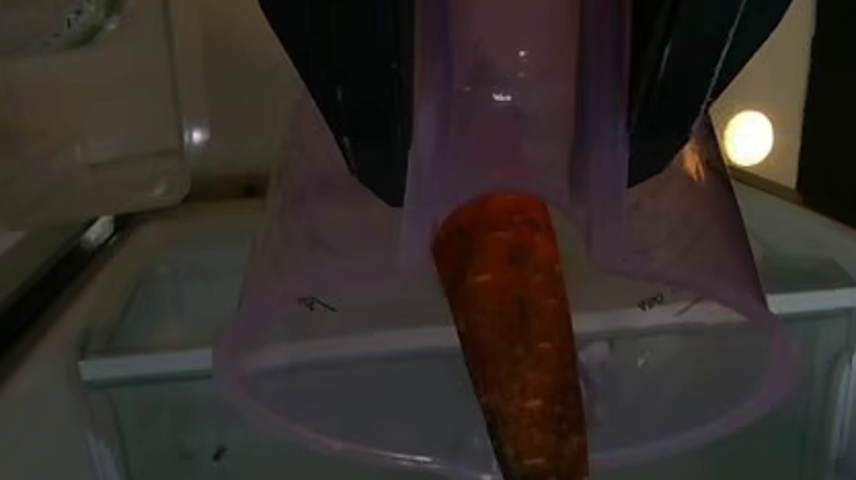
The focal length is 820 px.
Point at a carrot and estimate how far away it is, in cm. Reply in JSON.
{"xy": [520, 380], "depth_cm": 10.1}
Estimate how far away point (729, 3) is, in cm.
7.3
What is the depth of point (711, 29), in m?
0.077
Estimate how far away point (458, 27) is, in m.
0.092
